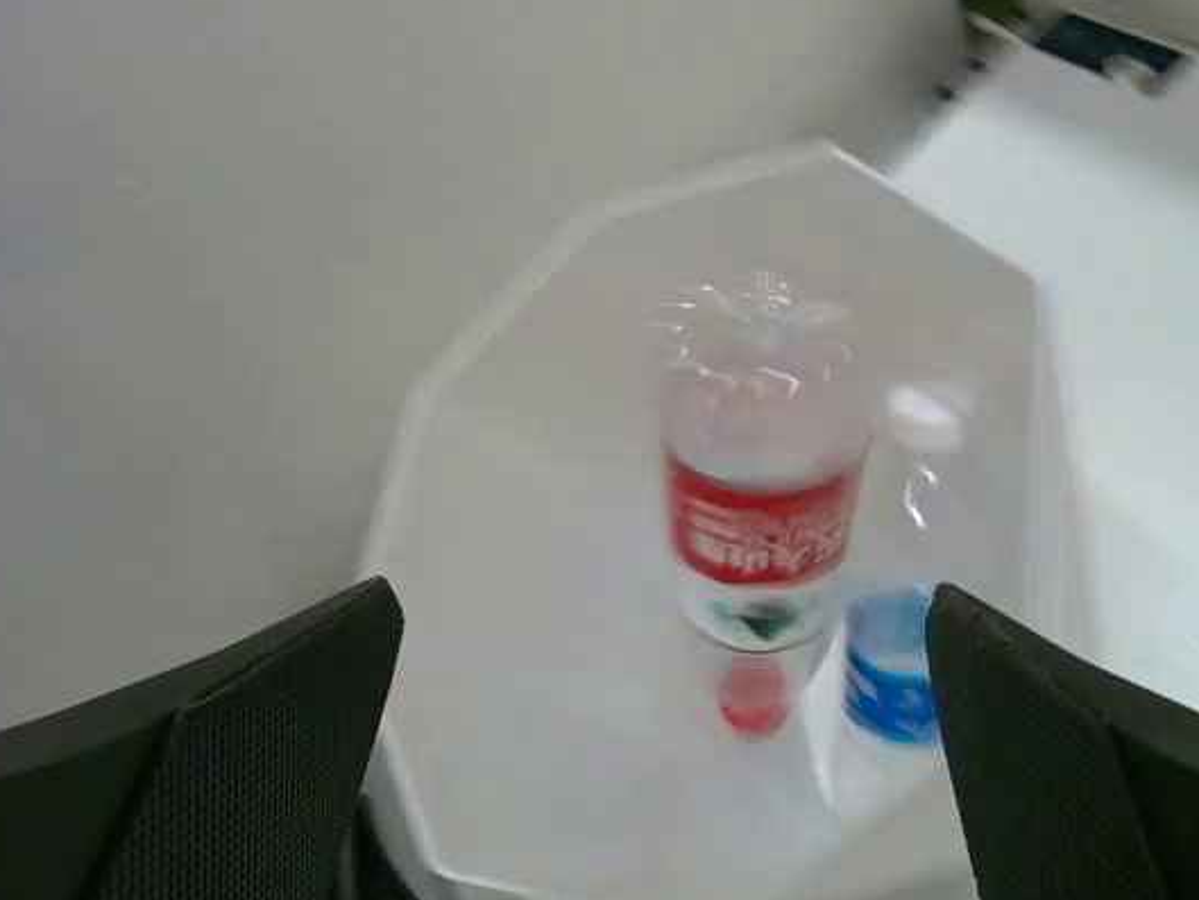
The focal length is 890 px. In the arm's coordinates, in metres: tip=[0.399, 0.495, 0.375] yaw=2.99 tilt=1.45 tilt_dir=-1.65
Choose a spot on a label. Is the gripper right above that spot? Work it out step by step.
Label: at (758, 552)
Where the gripper would land: (1054, 877)
Gap right in the image ≈ -0.029 m
Gap up in the image ≈ 0.063 m
Image right, in the arm's axes = (cos(yaw), sin(yaw)) = (cos(2.99), sin(2.99)) = (-0.989, 0.151)
Image up, in the arm's axes = (-sin(yaw), cos(yaw)) = (-0.151, -0.989)
Move = gap right × image right + gap up × image up = -0.029 × (-0.989, 0.151) + 0.063 × (-0.151, -0.989) = (0.019, -0.067) m
New position = tip + move = (0.399, 0.495) + (0.019, -0.067) = (0.418, 0.428) m
Length of the move = √(0.019² + (-0.067)²) = 0.070 m
Lined up (within 0.02 m)? 0.070 ≥ 0.02, so no
